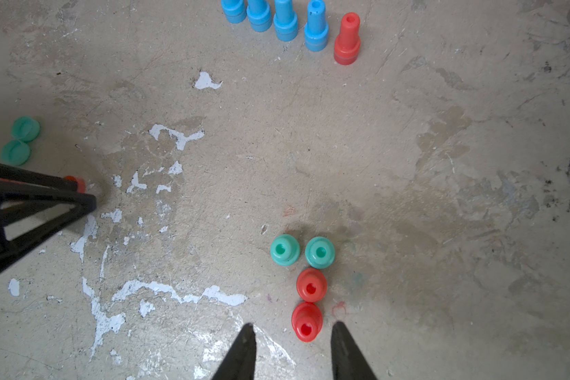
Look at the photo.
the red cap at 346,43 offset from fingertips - 2 inches to the right, 5 inches up, 8 inches forward.
